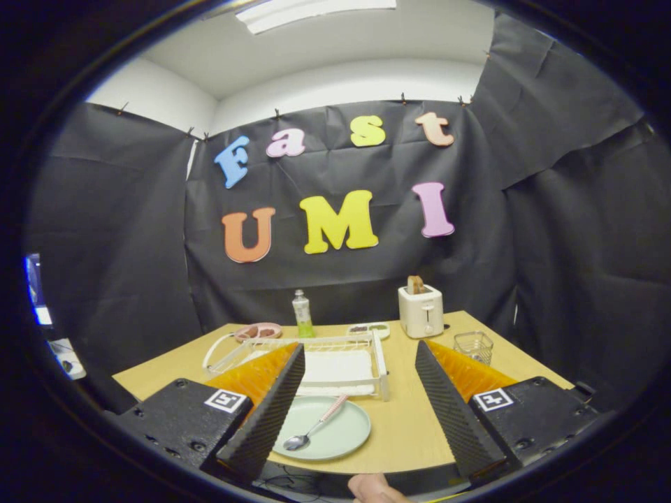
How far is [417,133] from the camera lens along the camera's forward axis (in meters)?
1.025

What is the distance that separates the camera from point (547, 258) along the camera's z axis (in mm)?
618

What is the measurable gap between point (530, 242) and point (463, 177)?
51.1 centimetres

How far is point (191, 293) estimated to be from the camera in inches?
43.87

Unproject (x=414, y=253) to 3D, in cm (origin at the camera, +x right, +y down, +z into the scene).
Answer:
(35.7, 0.8, 98.5)

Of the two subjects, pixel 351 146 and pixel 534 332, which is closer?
pixel 534 332

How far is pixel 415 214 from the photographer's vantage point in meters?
0.998

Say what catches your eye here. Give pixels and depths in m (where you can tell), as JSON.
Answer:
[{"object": "spoon", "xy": [314, 427]}, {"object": "light green plate", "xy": [346, 433]}, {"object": "wire basket", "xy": [473, 346]}, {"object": "toaster", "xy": [421, 311], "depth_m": 0.646}, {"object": "small green bottle", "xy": [302, 314], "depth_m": 0.786}, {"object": "white dish rack", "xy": [335, 363], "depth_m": 0.548}]

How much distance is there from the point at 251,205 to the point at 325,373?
0.983 meters

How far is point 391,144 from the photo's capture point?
104.5 cm

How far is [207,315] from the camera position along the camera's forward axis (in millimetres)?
1100

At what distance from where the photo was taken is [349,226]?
41.05 inches

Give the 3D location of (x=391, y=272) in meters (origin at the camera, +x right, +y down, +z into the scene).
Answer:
(0.253, 0.107, 0.992)

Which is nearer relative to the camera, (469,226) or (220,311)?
(469,226)

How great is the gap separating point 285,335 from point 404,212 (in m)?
0.818

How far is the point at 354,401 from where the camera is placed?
34.7 centimetres

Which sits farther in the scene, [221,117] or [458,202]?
[221,117]

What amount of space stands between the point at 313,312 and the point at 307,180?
745 millimetres
